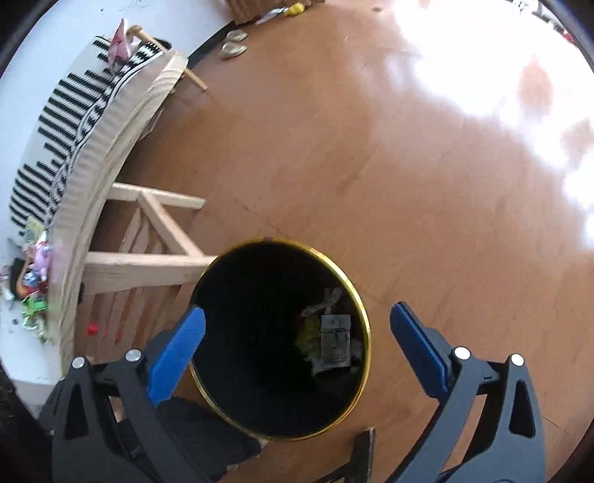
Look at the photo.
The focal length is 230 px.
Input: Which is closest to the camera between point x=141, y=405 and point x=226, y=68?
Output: point x=141, y=405
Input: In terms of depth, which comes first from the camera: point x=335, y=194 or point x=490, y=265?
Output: point x=490, y=265
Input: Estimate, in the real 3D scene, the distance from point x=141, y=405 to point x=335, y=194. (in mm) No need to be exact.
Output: 539 millimeters
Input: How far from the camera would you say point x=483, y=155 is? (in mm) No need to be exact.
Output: 406 millimeters
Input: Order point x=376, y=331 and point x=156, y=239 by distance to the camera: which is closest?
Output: point x=156, y=239
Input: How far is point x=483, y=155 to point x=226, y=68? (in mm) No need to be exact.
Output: 1377 millimeters
